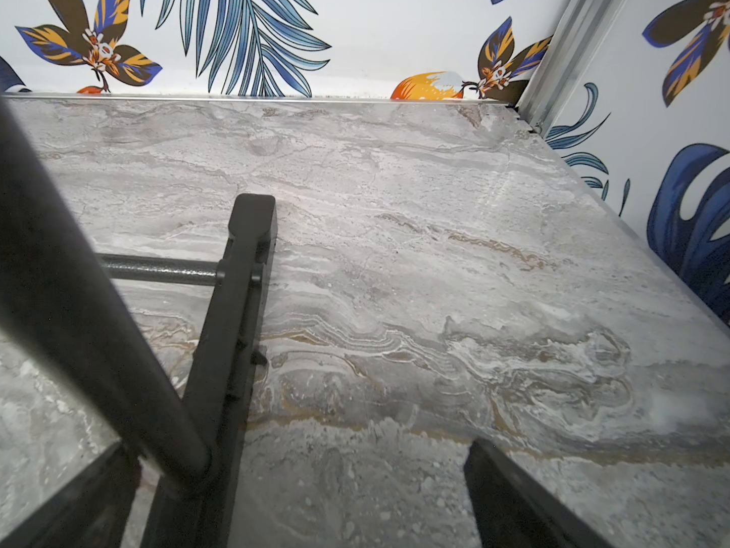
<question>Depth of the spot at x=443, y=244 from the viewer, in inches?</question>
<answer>Its depth is about 10.1 inches.</answer>
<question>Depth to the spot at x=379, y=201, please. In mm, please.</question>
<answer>Approximately 276 millimeters.</answer>
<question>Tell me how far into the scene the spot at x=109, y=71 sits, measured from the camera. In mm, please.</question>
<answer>About 334 millimeters.</answer>
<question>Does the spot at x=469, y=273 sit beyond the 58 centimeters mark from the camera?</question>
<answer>no</answer>
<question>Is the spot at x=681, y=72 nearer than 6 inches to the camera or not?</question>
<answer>no</answer>
